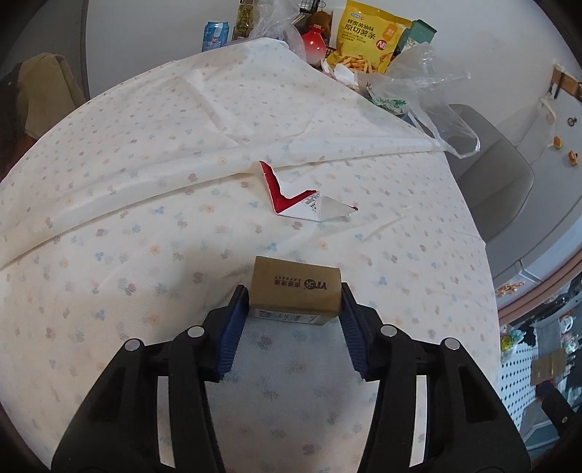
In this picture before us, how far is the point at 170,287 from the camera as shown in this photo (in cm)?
11.8

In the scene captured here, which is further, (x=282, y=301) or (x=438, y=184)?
(x=438, y=184)

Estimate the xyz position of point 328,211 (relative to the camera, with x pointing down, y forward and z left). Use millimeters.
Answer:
(-17, 180, -30)

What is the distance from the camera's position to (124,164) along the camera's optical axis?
157 mm

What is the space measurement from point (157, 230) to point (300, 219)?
0.107m

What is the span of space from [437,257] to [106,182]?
11.74 inches

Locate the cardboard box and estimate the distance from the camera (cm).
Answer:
(297, 289), 10.7 cm

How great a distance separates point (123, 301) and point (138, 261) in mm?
28

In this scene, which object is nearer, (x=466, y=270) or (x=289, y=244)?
(x=289, y=244)

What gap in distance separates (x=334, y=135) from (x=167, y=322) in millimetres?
270

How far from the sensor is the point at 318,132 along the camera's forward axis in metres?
0.265

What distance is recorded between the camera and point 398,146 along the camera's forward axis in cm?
29.2

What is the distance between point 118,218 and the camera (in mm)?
131

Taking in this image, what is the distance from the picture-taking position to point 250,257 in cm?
14.4

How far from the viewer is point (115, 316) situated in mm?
95

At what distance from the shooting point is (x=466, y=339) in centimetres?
14.3

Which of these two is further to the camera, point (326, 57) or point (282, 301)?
point (326, 57)

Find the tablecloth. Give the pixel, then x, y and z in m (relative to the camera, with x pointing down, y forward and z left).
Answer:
(145, 203), at (-0.023, 0.144, 0.111)

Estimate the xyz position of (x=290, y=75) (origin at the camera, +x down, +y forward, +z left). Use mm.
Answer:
(-285, 332, 0)
